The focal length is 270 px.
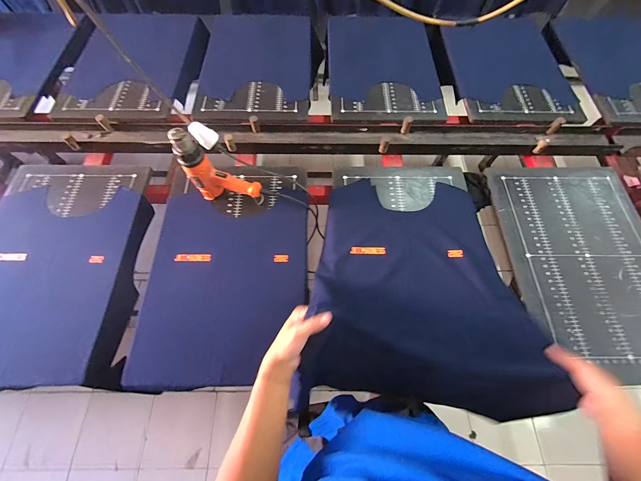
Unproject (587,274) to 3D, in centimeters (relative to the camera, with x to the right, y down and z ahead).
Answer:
(71.4, 9.1, 72.2)

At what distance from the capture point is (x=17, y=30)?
121.8 centimetres

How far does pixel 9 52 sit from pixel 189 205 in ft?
4.02

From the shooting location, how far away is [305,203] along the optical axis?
793 millimetres

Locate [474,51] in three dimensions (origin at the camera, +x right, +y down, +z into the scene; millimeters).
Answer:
(677, -830, 1185)

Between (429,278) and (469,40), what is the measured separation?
1.15 meters

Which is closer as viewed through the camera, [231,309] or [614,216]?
[231,309]

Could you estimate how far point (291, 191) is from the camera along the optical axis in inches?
31.67

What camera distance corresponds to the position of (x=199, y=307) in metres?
0.67

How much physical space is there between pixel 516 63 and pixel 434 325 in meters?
1.19

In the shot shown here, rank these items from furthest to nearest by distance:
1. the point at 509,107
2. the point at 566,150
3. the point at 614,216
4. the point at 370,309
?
the point at 509,107 > the point at 566,150 > the point at 614,216 > the point at 370,309

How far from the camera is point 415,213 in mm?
782

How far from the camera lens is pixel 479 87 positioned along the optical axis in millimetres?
1215

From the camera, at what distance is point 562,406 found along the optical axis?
520mm

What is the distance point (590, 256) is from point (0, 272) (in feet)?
5.22

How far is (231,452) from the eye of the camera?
0.37 metres

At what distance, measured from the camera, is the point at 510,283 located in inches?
28.35

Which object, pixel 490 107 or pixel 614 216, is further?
pixel 490 107

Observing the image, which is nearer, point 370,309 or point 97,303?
point 370,309

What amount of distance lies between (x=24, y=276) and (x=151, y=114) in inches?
24.63

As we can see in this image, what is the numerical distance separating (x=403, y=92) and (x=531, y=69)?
0.55 m

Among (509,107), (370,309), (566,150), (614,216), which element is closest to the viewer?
(370,309)

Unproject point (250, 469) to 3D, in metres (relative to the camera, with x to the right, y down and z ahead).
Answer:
(-0.092, 0.301, 0.354)
